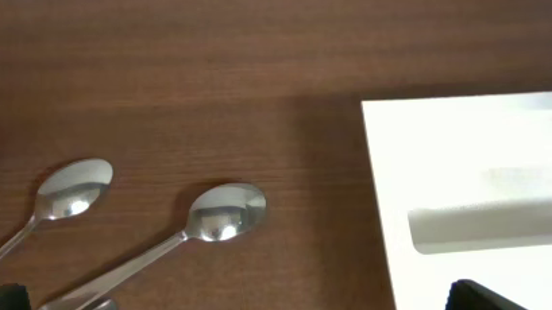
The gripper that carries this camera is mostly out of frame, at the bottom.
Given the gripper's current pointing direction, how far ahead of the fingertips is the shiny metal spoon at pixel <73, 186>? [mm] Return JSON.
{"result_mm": 225}
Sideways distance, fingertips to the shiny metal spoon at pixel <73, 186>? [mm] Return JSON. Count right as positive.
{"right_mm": -132}
